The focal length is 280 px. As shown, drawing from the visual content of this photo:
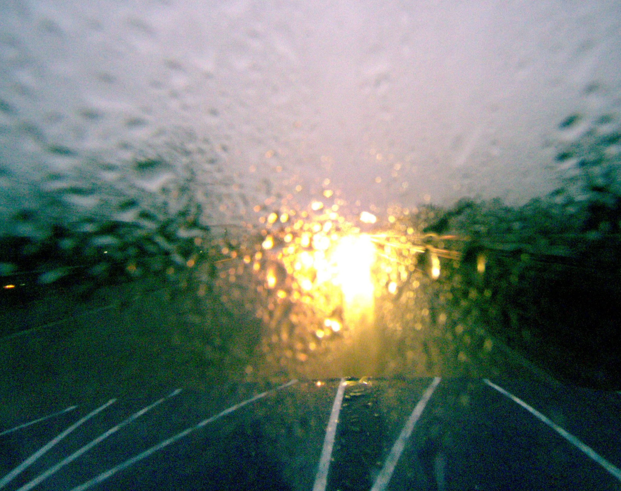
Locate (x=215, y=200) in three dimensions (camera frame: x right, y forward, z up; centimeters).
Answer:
(-760, 2378, 369)

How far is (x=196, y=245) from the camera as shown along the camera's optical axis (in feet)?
77.4

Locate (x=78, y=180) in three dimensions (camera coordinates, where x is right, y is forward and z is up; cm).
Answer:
(-1468, 1975, 421)

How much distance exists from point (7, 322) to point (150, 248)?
40.7ft

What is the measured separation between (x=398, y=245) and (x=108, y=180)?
19354 millimetres

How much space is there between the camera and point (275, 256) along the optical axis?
75.3 feet

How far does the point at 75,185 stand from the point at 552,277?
20495mm

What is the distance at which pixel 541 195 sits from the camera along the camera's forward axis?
185 feet

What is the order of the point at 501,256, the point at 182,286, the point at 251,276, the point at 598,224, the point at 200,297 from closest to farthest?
the point at 501,256 < the point at 200,297 < the point at 182,286 < the point at 251,276 < the point at 598,224

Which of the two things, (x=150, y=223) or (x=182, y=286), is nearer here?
(x=182, y=286)

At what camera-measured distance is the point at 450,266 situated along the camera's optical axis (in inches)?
425

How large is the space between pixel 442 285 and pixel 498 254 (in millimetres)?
1903

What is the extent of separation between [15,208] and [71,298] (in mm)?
14994

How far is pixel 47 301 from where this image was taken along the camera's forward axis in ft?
31.0

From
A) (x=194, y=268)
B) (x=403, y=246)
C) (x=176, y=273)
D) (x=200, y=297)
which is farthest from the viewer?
(x=403, y=246)

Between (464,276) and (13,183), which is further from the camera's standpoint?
(13,183)

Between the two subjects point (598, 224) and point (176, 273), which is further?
point (598, 224)

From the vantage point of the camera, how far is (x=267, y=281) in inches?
427

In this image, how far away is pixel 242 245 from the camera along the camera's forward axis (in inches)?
1089

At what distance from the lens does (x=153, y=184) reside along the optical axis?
76.3 feet

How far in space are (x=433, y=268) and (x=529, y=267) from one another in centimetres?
537

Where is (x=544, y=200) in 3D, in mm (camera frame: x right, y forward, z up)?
(53055, 56379, 10119)

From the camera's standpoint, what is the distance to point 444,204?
6026 centimetres
